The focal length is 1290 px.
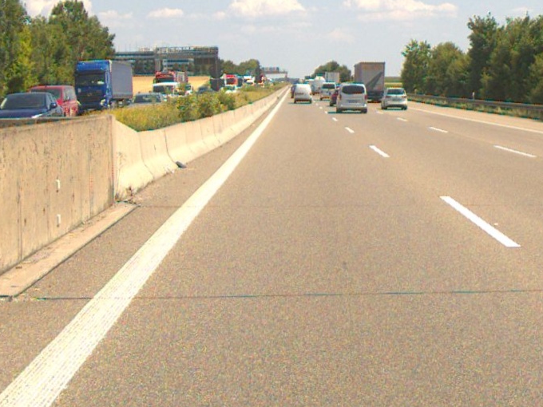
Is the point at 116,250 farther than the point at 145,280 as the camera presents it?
Yes

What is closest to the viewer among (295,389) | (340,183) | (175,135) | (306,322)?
(295,389)

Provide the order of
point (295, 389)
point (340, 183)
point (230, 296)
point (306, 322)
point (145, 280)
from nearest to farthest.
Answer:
point (295, 389)
point (306, 322)
point (230, 296)
point (145, 280)
point (340, 183)

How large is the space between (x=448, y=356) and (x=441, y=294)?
7.84ft

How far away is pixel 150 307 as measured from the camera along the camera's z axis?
939 cm

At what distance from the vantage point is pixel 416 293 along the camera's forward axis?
10115 millimetres

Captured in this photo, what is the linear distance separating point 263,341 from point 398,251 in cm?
485

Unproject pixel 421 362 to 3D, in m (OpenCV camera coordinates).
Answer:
(0.87, 0.87, 7.50)

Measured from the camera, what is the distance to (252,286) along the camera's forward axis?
34.5 feet

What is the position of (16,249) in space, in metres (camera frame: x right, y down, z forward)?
(-2.13, 0.36, 10.94)

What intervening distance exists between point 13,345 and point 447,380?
268 centimetres

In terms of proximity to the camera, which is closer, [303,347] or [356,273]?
[303,347]

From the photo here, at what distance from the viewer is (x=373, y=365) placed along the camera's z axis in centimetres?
740

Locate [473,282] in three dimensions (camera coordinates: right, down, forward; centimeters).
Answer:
(166, 62, 1067)

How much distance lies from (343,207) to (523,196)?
10.9 feet

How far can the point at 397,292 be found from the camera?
33.2 ft

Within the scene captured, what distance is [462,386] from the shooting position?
6883 millimetres

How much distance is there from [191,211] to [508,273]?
250 inches

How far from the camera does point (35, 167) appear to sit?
11.8m

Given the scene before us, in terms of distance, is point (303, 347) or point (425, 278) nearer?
point (303, 347)

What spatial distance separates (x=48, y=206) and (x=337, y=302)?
3841 mm

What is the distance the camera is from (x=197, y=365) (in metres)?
7.41

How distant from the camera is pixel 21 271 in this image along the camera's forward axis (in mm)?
10929
